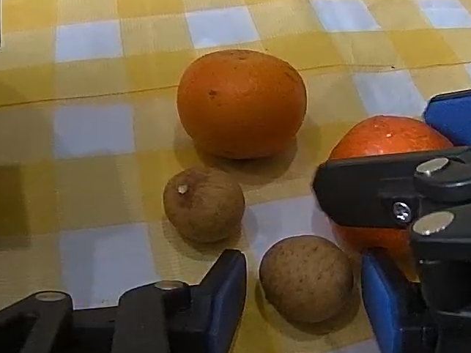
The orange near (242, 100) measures 4.5 centimeters across.
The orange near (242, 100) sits 17.8 centimeters from the camera.
